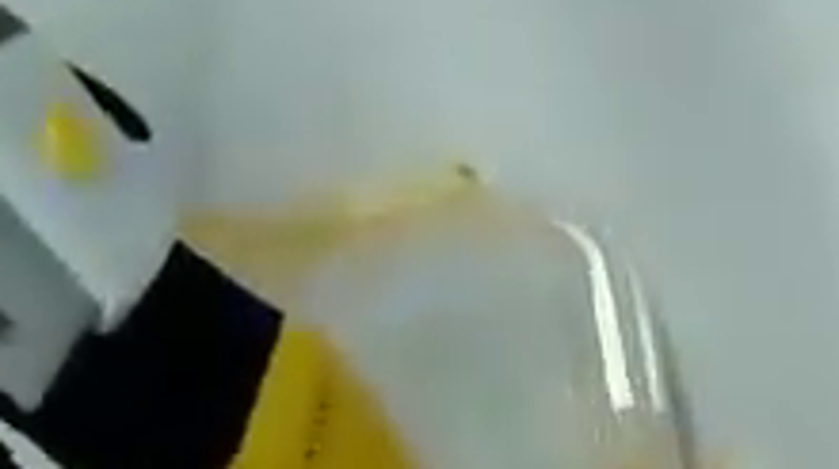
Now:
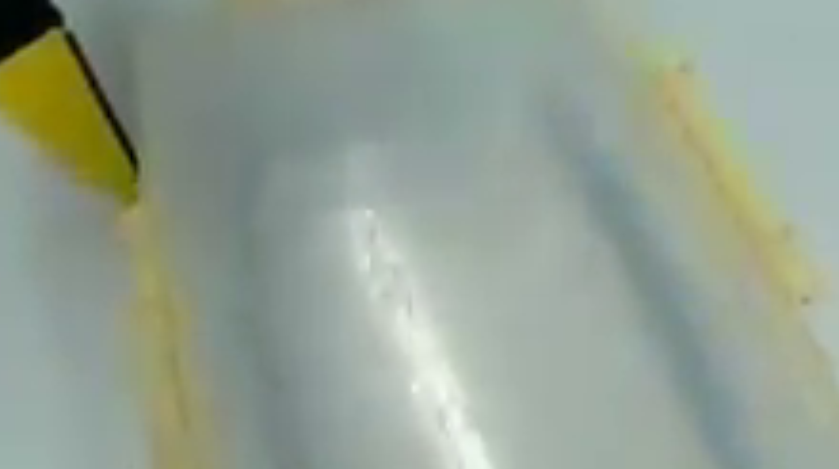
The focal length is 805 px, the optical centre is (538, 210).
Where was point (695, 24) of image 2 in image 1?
[828, 171]
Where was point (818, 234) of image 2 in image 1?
out of view
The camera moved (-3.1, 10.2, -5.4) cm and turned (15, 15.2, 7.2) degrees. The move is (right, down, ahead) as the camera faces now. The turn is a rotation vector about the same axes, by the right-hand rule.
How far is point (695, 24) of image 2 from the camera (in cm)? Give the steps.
Same point in image 1: (828, 171)
Lens distortion: too large to triangulate
Depth ~ 26.7 cm
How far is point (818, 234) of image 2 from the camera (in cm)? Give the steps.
Same point in image 1: out of view, so can't triangulate
Depth ~ 22.3 cm
